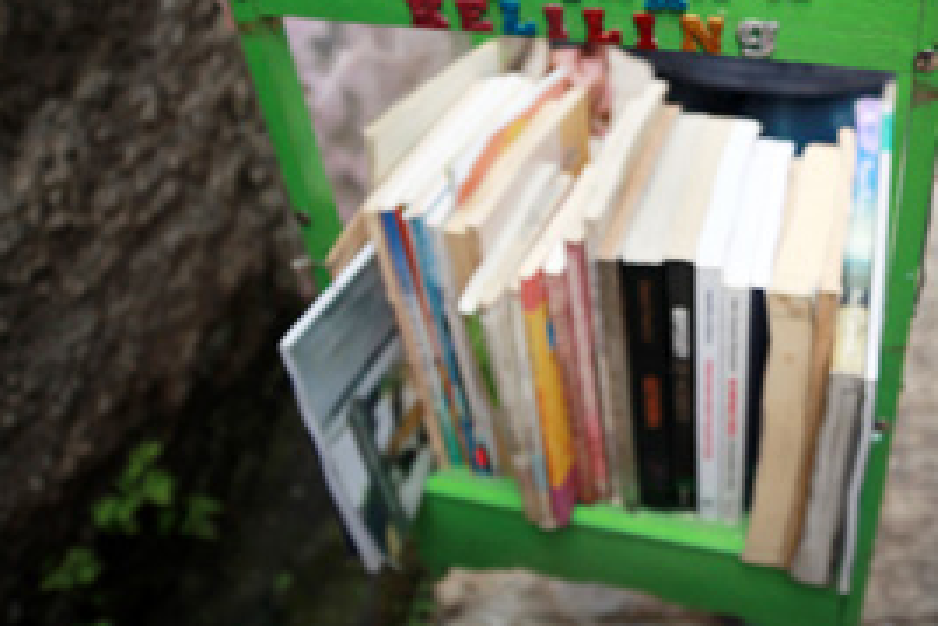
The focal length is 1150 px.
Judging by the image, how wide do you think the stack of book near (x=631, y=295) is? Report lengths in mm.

324

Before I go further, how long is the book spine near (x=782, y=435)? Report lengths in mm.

199

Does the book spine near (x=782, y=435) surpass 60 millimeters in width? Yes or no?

No

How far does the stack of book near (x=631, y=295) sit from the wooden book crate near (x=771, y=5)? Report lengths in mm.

246

